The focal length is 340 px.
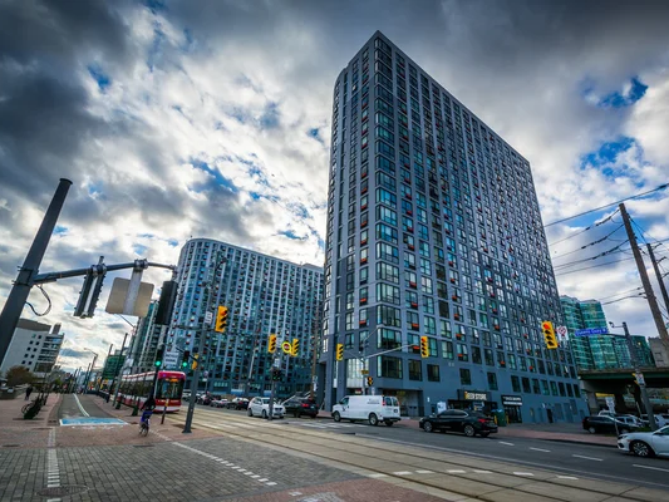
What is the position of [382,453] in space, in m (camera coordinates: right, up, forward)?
(1.78, -7.38, 12.39)

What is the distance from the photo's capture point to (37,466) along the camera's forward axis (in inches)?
356

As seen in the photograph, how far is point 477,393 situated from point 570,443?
31004 millimetres

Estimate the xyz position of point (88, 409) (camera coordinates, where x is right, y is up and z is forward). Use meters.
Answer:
(-22.67, -14.69, 32.73)

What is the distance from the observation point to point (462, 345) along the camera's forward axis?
51105 mm

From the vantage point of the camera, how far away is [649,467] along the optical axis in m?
11.7

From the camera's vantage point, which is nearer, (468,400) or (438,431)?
(438,431)

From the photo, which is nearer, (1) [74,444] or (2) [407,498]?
(2) [407,498]

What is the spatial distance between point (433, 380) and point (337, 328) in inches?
581

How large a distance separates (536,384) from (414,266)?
1387 inches

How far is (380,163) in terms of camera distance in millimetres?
51653

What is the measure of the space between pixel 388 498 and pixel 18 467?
9.11 m

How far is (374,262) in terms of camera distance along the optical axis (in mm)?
45795

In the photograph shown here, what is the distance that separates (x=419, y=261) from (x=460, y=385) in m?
18.6

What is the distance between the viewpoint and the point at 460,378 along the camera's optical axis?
159 feet

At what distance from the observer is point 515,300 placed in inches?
2584

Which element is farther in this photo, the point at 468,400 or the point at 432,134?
the point at 432,134

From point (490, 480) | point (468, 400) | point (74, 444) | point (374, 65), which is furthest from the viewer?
point (374, 65)

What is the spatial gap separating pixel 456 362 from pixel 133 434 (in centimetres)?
4317

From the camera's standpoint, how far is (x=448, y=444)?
15.9 meters

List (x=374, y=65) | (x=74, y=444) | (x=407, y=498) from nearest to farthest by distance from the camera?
1. (x=407, y=498)
2. (x=74, y=444)
3. (x=374, y=65)

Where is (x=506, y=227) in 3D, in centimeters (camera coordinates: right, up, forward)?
(3788, 513, 7316)

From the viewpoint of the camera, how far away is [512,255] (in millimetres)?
71267
